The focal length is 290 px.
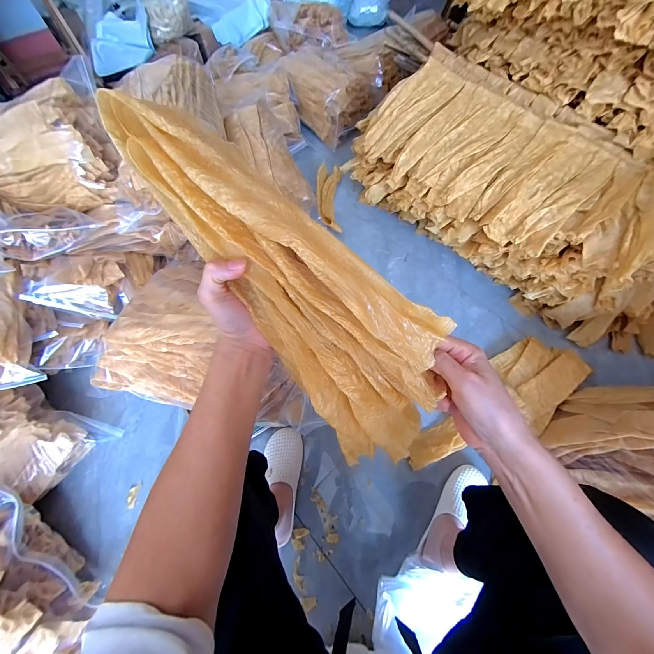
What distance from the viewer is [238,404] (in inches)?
10.86

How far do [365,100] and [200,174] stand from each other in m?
1.41

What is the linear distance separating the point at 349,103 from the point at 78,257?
1133 millimetres

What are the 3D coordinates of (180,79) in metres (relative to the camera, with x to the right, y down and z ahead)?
(-0.402, -0.681, 0.811)

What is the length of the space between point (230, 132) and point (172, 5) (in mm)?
789

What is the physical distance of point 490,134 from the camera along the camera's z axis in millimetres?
827

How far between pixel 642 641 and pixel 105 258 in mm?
1157

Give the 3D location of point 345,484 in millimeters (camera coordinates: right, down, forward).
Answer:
(45, 375, 701)

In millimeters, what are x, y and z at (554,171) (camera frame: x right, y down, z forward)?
(581, -396, 742)

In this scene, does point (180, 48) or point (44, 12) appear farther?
point (44, 12)

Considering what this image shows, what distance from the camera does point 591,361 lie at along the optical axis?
2.617ft

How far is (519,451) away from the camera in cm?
23.7

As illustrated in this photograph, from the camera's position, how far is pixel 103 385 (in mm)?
618

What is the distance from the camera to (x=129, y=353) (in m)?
0.62

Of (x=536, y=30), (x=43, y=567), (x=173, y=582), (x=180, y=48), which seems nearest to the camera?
(x=173, y=582)

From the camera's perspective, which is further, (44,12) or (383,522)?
(44,12)

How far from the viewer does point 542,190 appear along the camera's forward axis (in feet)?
2.38

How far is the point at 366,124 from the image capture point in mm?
1016

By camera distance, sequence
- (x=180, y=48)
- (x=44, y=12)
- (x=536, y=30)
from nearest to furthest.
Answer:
1. (x=536, y=30)
2. (x=180, y=48)
3. (x=44, y=12)

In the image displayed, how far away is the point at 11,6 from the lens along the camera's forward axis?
54.10 inches

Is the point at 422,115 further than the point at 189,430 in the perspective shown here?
Yes

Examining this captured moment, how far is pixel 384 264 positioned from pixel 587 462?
0.72m

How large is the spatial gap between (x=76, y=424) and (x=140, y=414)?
0.13m
